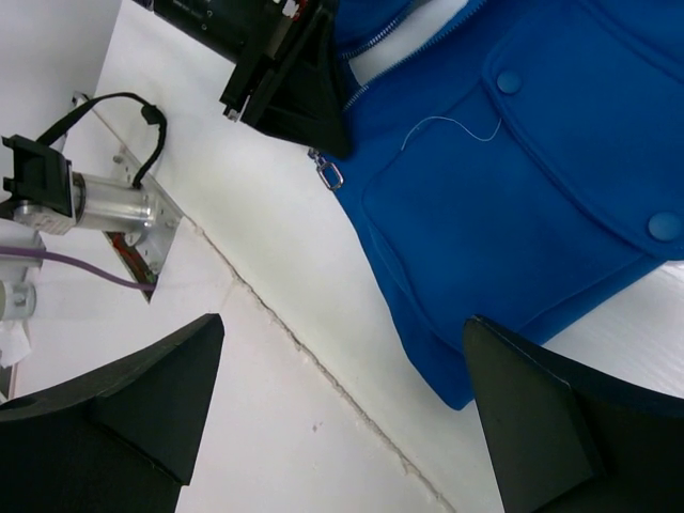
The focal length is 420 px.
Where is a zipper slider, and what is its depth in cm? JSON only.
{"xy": [324, 166], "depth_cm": 35.4}
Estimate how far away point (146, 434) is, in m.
0.092
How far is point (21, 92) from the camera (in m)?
0.687
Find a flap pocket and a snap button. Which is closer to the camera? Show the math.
Flap pocket: pixel (583, 91), depth ≈ 22.5 cm
Snap button: pixel (666, 227), depth ≈ 19.7 cm
Comparison: 19.7 < 22.5
Closer to the camera: snap button
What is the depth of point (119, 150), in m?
0.604
